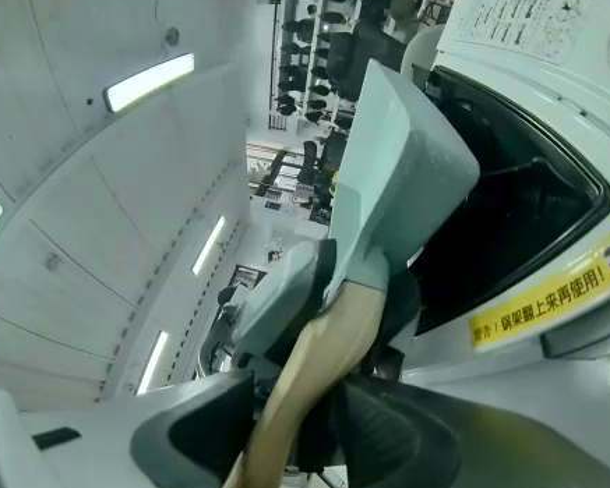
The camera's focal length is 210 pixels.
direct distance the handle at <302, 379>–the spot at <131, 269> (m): 2.80
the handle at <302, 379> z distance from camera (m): 0.07
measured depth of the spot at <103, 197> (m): 1.50
